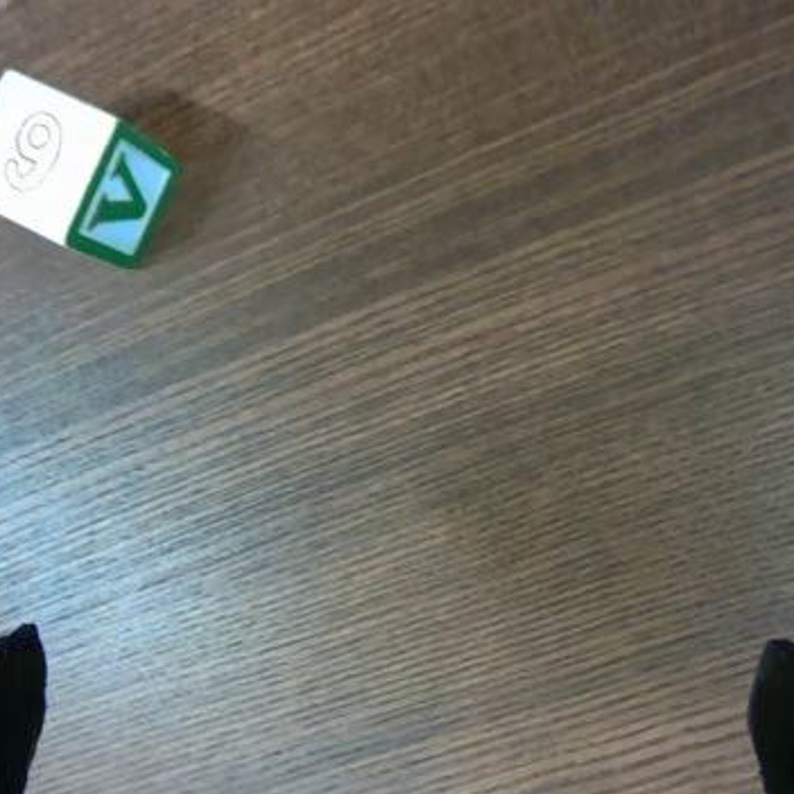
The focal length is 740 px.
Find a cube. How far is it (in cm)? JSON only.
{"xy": [66, 170], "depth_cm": 15.4}
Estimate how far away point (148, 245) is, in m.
0.182
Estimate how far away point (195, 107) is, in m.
0.180
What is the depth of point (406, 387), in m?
0.170
